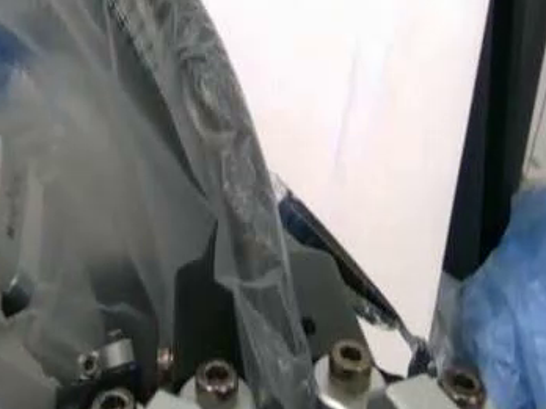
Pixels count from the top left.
Q: I need to know: is the spot at column 314, row 190 nearer the camera than the spot at column 531, row 226 is?
A: yep
Q: What's the camera's distance to the spot at column 11, row 400? Give it in centimetres.
A: 12.1
Q: Distance of the spot at column 436, row 217 from the lens? Give it in centimetres.
A: 50.1
Q: So which is further, the spot at column 297, row 63 or the spot at column 524, row 202?
A: spot at column 524, row 202
Q: Quick one: depth of the spot at column 361, row 35? Give it in centimetres.
A: 43.8
Q: Give an estimate of the distance between the spot at column 11, row 400 and the spot at column 531, row 226. Give it in centimetres.
A: 76.9
